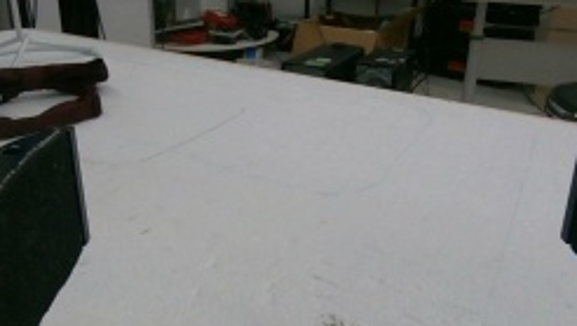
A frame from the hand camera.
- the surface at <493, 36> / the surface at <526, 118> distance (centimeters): 247.7
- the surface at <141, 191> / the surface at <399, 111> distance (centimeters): 21.9
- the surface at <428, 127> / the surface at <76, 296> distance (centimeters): 26.4
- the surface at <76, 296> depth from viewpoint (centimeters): 19.9
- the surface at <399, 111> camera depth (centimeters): 40.6
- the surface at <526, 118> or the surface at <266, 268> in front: surface at <266, 268>
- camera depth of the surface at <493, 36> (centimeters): 262.9
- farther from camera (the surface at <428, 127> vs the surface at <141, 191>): surface at <428, 127>
